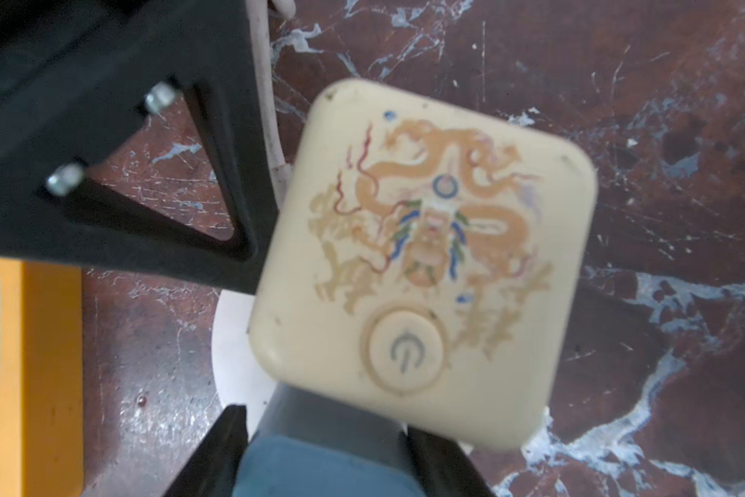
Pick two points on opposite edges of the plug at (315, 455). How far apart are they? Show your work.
Physical size ≈ 3.6 cm
Endpoints: (244, 455), (410, 455)
Apparent size = 410 - 244 = 166 px
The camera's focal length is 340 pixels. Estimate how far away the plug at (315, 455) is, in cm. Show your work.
Distance from the camera = focal length * physical size / apparent size = 340 * 3.6 / 166 = 7.4 cm
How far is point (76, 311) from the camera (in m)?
0.145
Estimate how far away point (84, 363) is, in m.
0.148
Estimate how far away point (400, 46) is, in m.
0.158
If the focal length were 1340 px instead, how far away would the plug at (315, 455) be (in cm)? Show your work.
Distance from the camera = focal length * physical size / apparent size = 1340 * 3.6 / 166 = 29.1 cm
